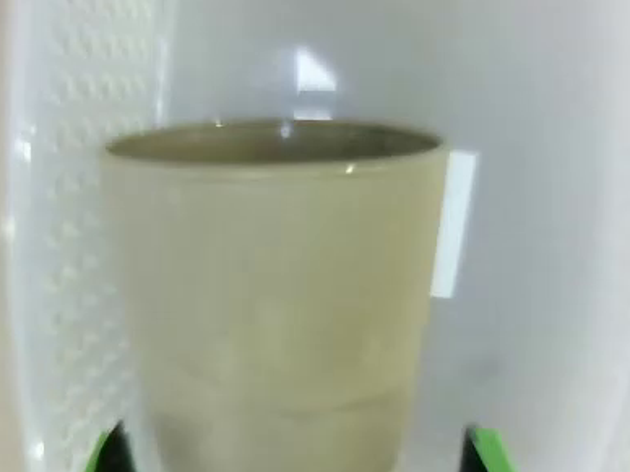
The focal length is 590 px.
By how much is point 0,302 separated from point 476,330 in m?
0.192

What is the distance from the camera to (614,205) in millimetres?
205

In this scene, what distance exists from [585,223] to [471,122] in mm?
57

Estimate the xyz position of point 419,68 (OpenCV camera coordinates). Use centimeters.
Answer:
(3.8, -6.0, 20.5)

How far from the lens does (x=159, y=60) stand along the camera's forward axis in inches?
8.26

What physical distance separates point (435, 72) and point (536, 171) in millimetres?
51

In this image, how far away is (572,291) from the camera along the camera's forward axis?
0.209m

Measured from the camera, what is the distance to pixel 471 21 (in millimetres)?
203

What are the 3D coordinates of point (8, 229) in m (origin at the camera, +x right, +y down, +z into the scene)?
(-0.125, -0.004, 0.219)

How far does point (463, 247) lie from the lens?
210mm

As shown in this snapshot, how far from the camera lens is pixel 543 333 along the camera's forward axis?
0.691 feet

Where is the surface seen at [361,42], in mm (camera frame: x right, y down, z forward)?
(17, -70, 206)

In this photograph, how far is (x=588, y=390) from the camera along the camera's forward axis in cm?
21.1

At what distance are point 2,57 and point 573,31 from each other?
0.227 metres

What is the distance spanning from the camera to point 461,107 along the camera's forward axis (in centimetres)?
20.6

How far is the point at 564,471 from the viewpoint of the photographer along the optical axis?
0.704 ft

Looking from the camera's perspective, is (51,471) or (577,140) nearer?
(577,140)

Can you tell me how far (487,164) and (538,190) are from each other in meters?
0.021

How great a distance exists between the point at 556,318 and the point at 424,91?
0.321 feet
